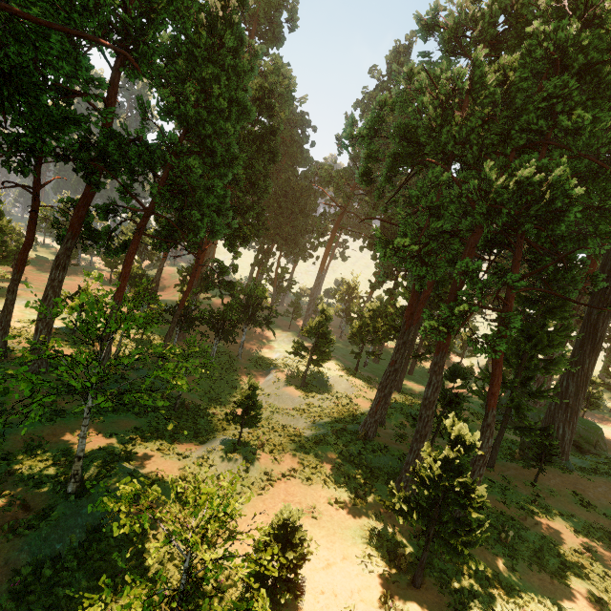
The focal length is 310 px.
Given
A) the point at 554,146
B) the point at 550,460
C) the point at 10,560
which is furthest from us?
the point at 550,460

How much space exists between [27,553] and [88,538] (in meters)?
1.55

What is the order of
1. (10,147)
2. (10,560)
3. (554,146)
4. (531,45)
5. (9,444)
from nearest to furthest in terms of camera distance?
(10,560) → (531,45) → (9,444) → (554,146) → (10,147)

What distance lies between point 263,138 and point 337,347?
3091 centimetres

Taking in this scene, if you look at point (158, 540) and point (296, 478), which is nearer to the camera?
point (158, 540)

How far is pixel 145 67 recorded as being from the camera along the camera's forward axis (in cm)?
1584

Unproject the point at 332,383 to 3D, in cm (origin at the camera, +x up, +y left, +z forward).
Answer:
(-831, -291, 3262)

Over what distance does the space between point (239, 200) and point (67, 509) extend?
31.5m

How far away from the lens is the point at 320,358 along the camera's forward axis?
3048 cm

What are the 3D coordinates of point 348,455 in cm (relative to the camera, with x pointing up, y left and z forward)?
(-861, -249, 1748)

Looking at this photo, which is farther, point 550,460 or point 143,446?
point 550,460

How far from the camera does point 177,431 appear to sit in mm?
18156

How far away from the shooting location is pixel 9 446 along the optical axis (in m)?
12.9

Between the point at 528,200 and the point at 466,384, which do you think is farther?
the point at 466,384

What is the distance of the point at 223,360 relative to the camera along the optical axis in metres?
35.1

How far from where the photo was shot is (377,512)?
14109mm

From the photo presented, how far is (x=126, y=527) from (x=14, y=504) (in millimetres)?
7370

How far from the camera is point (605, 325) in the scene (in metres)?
20.9

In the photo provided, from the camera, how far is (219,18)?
1620cm

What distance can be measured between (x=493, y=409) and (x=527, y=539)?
22.1 feet

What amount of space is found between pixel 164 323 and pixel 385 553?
88.0 ft

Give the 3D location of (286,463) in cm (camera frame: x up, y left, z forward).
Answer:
(-831, 98, 1606)

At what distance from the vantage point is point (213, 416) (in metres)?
22.4
